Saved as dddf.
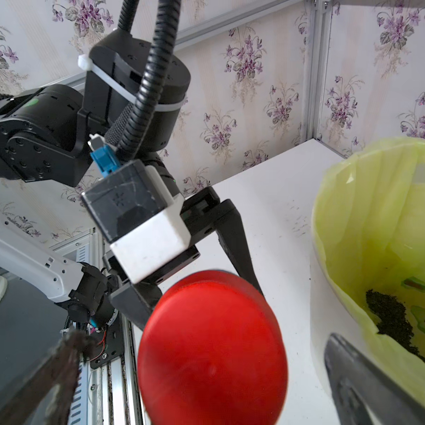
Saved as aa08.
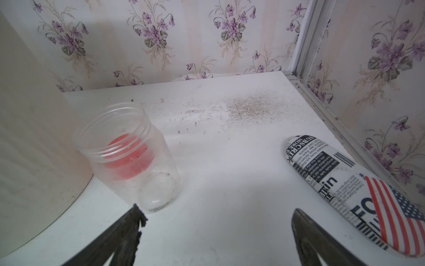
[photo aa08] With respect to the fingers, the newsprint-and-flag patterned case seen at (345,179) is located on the right.
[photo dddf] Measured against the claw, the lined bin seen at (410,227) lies right.
